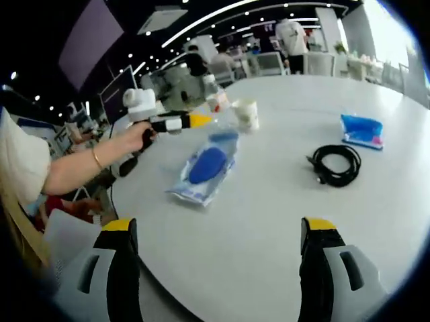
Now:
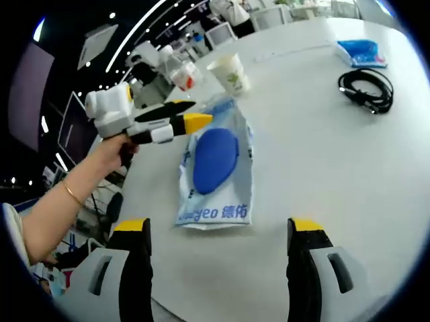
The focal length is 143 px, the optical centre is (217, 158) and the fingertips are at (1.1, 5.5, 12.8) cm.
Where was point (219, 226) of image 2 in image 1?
[189, 200]
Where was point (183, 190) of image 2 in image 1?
[181, 175]
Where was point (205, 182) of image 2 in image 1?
[195, 176]
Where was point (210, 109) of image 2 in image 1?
[220, 133]
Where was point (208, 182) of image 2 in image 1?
[197, 177]
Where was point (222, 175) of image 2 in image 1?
[206, 177]
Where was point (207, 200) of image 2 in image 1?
[191, 186]
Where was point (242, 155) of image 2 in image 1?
[221, 171]
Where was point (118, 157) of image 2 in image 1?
[141, 139]
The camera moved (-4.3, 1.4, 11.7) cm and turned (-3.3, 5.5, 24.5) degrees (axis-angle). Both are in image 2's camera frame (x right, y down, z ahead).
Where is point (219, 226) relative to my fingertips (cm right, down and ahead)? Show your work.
In image 1: (189, 200)
Lens distortion: small
With the camera's turn undone = (189, 200) rotated by (3.3, -5.5, -24.5) degrees = (194, 203)
Shift in x = 194 - 219 = -25 px
Pixels from centre = 194 - 217 = -23 px
Depth = (focal length × move right - pixels from centre × move ahead) / shift = (143 × (-4.3) - (-23) × 11.7) / (-25) = (-614.9 - (-269.1)) / (-25) = -345.8 / (-25) = 13.8 cm
Right of the camera ≈ 0.2 cm
Down from the camera ≈ 7.2 cm
From the fingertips = (right, down, depth) - fingertips = (0.2, 7.2, 13.8) - (1.1, 5.5, 12.8) = (-0.9, 1.7, 1.0) cm
Between the fingers? maybe
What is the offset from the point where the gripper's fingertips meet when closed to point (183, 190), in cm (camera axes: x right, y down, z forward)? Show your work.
In image 1: (181, 175)
Lens distortion: small
With the camera's turn undone = (181, 175) rotated by (3.3, -5.5, -24.5) degrees = (176, 184)
Shift in x = 176 - 183 = -7 px, too small to triangulate
Estimated depth ≈ 20.0 cm
Right of the camera ≈ -5.1 cm
Down from the camera ≈ 4.6 cm
From the fingertips = (right, down, depth) - fingertips = (-5.1, 4.6, 20.0) - (1.1, 5.5, 12.8) = (-6.2, -0.9, 7.2) cm
Between the fingers? no
